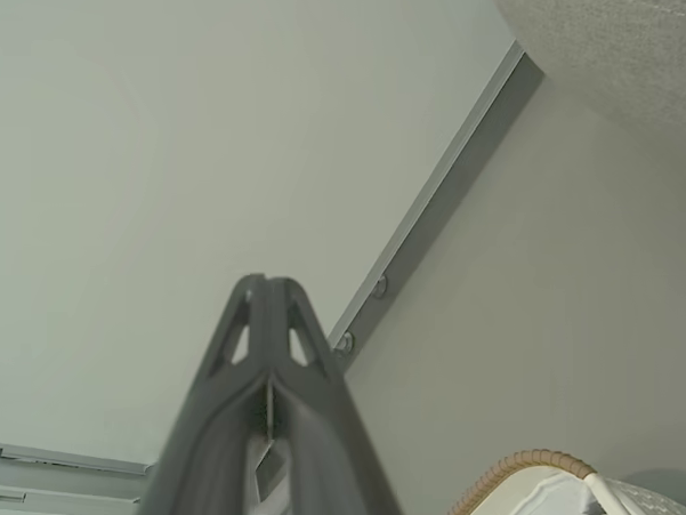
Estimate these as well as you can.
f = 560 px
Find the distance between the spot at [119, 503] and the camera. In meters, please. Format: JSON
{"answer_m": 0.765}
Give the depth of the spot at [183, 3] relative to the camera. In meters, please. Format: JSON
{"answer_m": 0.528}
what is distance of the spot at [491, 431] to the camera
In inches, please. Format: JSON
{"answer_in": 25.5}
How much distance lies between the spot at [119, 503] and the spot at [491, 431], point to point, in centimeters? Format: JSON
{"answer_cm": 51.7}
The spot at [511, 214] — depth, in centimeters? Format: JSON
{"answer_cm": 70.4}
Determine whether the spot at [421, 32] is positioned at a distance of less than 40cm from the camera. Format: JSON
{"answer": false}
